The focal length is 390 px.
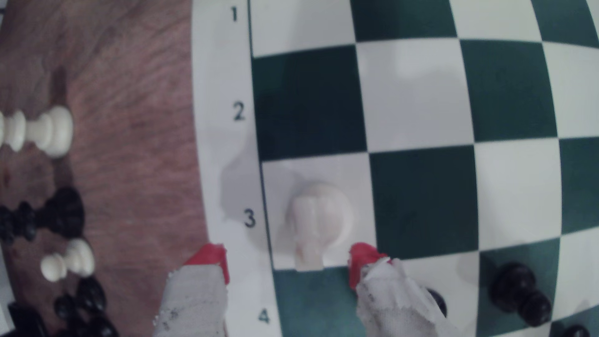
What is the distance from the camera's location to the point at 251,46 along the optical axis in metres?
0.130

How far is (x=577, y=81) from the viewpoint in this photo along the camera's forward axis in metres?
0.113

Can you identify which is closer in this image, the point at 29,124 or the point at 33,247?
the point at 29,124

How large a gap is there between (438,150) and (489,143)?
0.019m

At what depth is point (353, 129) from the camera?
12.7 cm

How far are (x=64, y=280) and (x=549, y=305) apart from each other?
215mm

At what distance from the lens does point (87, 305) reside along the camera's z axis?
0.453 feet

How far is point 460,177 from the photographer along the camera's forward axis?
123 millimetres

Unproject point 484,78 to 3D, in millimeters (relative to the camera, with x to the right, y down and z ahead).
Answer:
(60, -35, 120)

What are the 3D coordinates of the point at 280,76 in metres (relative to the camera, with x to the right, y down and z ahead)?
(-0.012, -0.035, 0.130)

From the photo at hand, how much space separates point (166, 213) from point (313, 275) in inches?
2.41

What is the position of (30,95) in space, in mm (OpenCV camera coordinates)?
(-159, -45, 150)

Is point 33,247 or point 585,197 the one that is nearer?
point 585,197

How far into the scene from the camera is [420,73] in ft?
0.403

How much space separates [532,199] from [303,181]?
84 mm

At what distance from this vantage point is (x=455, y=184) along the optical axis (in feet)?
0.405

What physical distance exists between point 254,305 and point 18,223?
0.343 ft

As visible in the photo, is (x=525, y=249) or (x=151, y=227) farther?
(x=151, y=227)

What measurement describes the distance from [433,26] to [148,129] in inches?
4.50

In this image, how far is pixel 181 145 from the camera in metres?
0.137

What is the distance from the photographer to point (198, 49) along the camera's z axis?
133 mm
